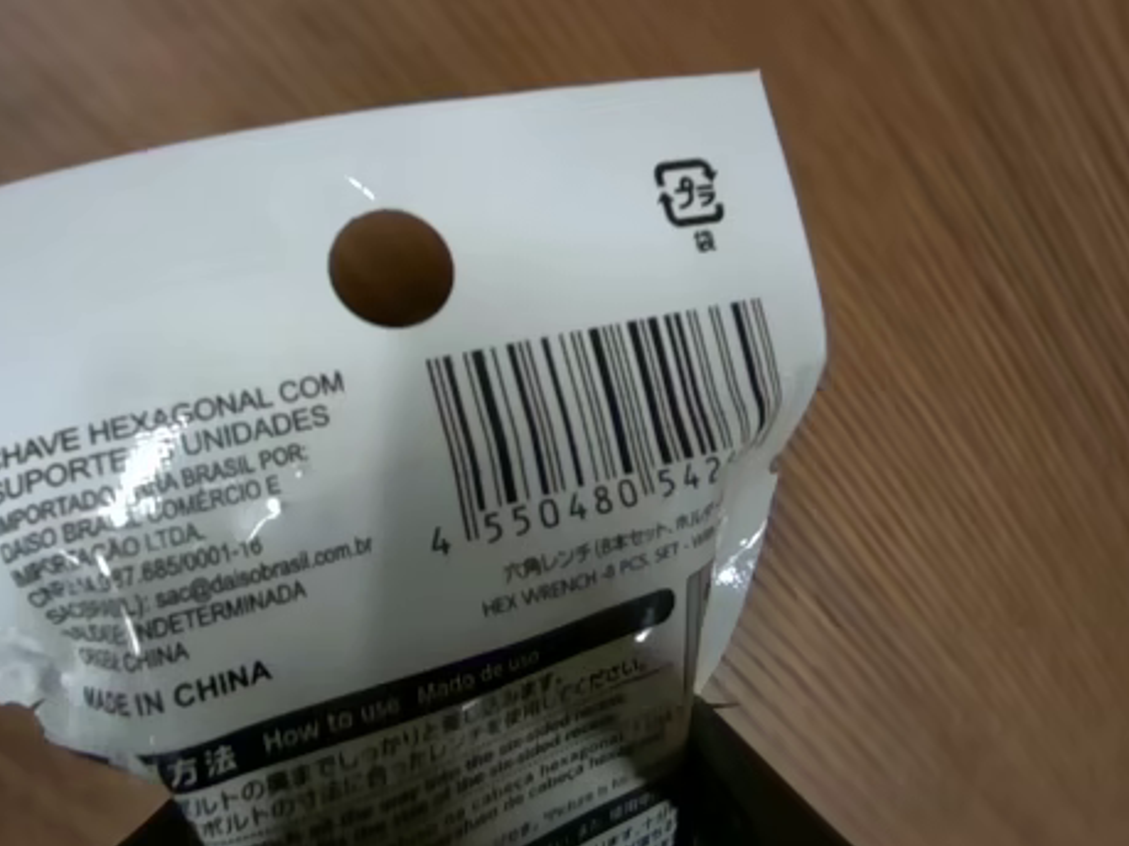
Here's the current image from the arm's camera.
- Would pulling the package to the right bring it closer to the centre of the photo?
- Yes.
- If you rotated this photo by 180 degrees, would the package be the higher of the two, compared with the barcode?
- Yes.
- If every pixel's y is replaced by the image height minus y, which side of the barcode does the package land on, left or right?
- Left.
- A scanner reads this picture one horizontal line at a time, beginning with the top line. Which of the package or the barcode does it reach first?
- The barcode.
